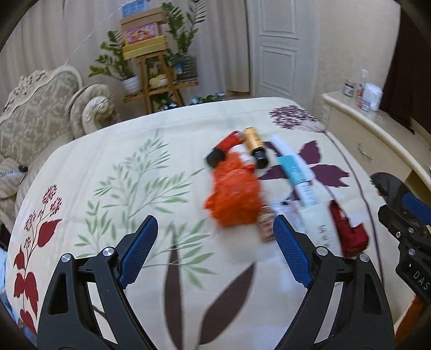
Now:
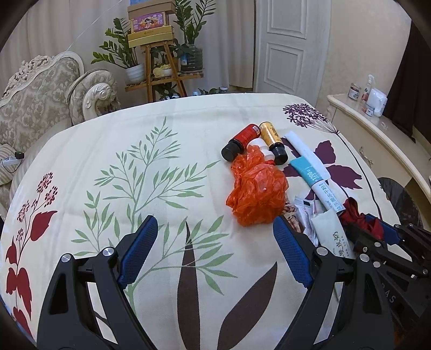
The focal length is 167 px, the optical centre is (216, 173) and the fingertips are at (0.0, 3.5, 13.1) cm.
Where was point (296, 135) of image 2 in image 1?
[279, 138]
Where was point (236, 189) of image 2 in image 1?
[214, 194]
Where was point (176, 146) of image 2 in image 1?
[166, 156]
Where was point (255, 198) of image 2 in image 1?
[227, 201]
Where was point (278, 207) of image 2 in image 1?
[252, 208]
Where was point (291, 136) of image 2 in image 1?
[274, 140]
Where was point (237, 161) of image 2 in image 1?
[217, 167]
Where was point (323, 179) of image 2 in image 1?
[306, 180]
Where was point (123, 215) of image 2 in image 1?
[119, 220]
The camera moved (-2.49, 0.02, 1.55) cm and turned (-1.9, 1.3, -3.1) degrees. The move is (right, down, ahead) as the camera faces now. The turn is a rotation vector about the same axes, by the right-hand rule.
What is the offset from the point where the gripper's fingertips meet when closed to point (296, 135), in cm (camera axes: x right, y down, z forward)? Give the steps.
In image 1: (279, 138)
Lens distortion: too large to triangulate
Depth: about 22.9 cm
Right of the camera: about 12.2 cm
Down from the camera: about -6.0 cm
From the fingertips = (right, down, depth) - fingertips = (12.2, -6.0, 22.9) - (0.0, 3.5, 13.1) = (12.2, -9.5, 9.8) cm
Would the fingertips close on that exact spot? no
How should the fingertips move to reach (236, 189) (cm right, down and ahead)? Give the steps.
In image 1: (214, 194)
Lens distortion: small
With the camera's turn undone = (214, 194) rotated by (1.9, -1.3, 3.1) degrees = (209, 188)
Parallax in x = 209 - 236 = -27 px
Pixels from centre = 209 - 216 = -7 px
Depth = (focal length * move right - pixels from centre * move ahead) / parallax = (167 * (-2.49) - (-7) * 1.55) / (-27) = (-415.83 - (-10.85)) / (-27) = -404.98 / (-27) = 15.0 cm
Right of the camera = (x - centre x) * depth / focal length = (236 - 216) * 15.0 / 167 = 1.8 cm
Down from the camera = (y - centre y) * depth / focal length = (189 - 173) * 15.0 / 167 = 1.4 cm
From the fingertips = (right, down, depth) - fingertips = (1.8, 1.4, 15.0) - (0.0, 3.5, 13.1) = (1.8, -2.1, 1.9) cm
Would the fingertips close on that exact spot? no
